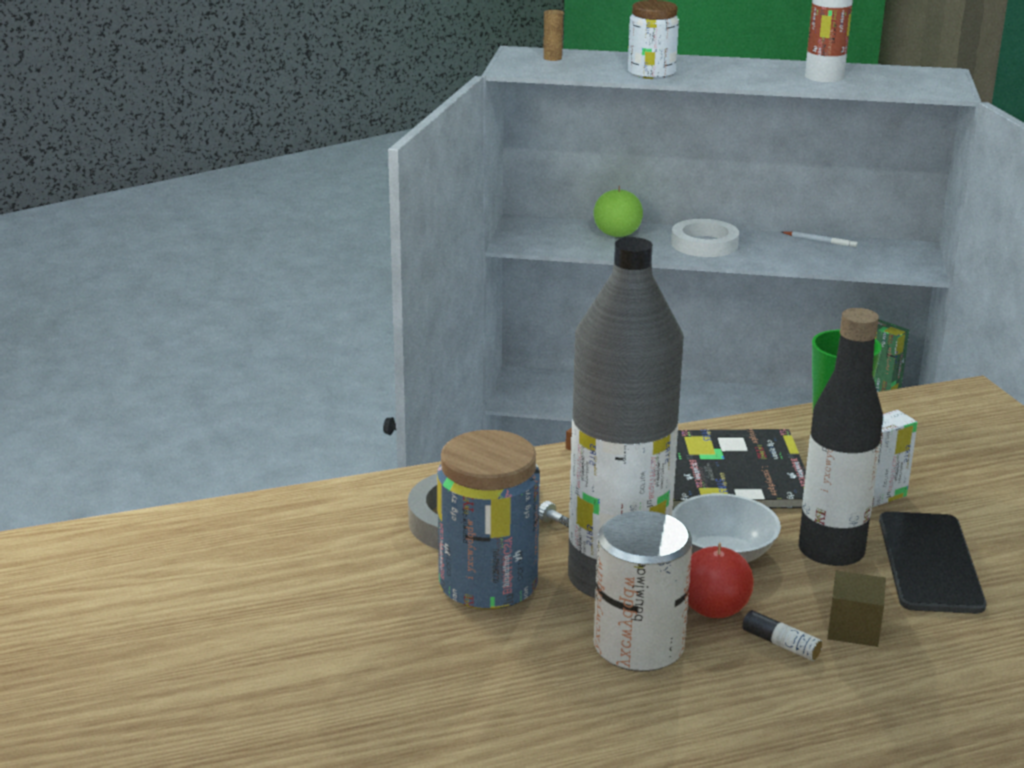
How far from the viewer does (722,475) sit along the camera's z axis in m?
1.49

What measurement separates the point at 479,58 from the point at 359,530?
3856mm

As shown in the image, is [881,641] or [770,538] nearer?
[881,641]

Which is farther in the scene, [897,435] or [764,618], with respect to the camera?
[897,435]

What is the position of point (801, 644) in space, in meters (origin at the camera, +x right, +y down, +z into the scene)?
(0.233, 0.210, 1.244)

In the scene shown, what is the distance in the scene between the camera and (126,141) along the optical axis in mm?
4444

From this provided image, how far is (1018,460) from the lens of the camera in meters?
1.54

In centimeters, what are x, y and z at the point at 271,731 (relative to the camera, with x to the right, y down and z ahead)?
(-18.2, 26.2, 116.5)

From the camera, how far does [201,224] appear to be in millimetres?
4250

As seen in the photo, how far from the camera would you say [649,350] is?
1214 millimetres

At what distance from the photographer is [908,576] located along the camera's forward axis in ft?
4.40

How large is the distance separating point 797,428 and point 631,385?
426mm

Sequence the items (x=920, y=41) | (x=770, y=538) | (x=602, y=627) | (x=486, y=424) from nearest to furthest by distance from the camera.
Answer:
(x=602, y=627), (x=770, y=538), (x=486, y=424), (x=920, y=41)

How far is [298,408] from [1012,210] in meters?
1.62

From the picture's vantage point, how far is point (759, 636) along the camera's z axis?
1269mm

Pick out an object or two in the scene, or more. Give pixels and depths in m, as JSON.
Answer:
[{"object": "bottle", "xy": [622, 406], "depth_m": 1.232}]

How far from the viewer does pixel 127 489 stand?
2998mm

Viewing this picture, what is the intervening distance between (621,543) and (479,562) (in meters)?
0.14
